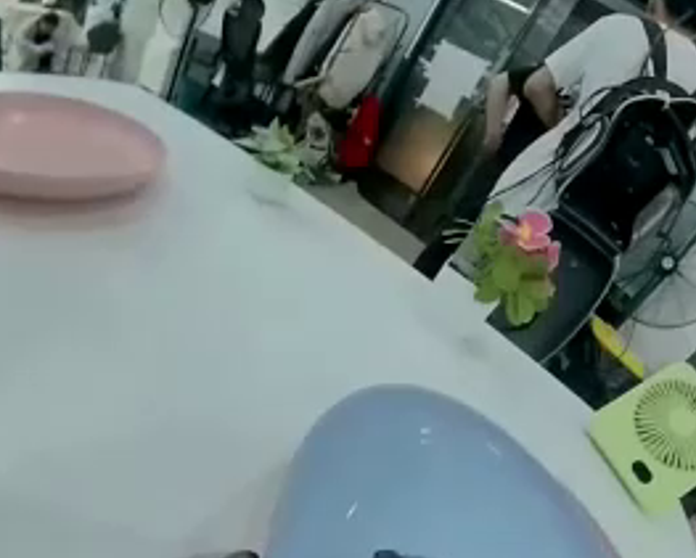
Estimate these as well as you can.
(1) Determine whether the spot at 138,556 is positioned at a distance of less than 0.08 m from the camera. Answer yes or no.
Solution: no
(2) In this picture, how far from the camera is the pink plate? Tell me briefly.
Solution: From the lens, the pink plate is about 0.35 m away.
